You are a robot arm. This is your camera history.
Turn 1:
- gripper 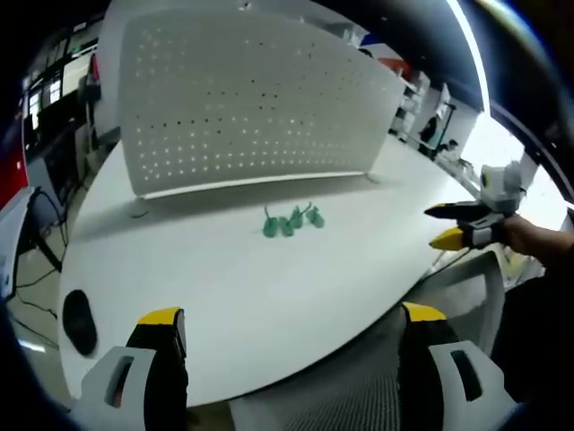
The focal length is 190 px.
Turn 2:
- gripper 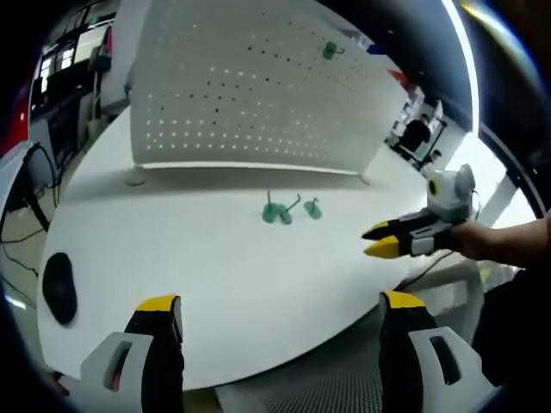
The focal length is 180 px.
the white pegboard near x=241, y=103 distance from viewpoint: 296 mm
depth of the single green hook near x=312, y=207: 373 mm
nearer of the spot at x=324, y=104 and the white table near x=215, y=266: The white table near x=215, y=266
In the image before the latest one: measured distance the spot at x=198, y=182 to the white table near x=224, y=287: 237 mm
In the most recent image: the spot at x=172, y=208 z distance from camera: 264 mm
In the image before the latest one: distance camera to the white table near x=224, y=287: 243 mm
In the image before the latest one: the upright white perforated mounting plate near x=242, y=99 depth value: 290 mm
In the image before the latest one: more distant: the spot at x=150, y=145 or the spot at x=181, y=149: The spot at x=181, y=149
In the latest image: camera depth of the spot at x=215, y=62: 214 mm
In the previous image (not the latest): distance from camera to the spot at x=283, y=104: 333 mm
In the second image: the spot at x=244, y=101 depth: 294 mm
